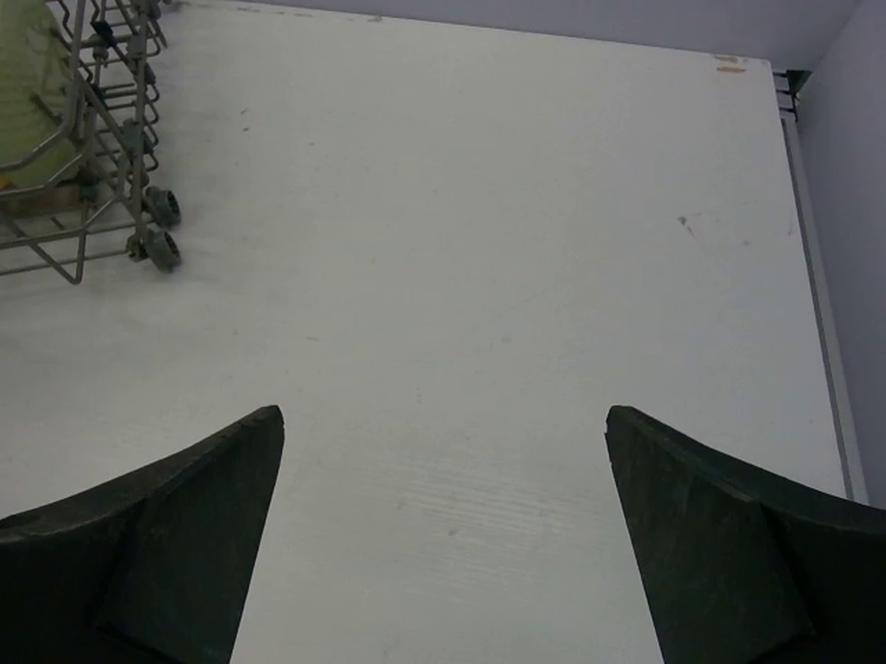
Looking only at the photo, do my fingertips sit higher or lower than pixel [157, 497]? higher
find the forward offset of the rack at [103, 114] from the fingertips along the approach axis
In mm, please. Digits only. 289
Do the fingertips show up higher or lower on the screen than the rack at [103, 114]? lower
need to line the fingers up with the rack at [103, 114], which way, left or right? left
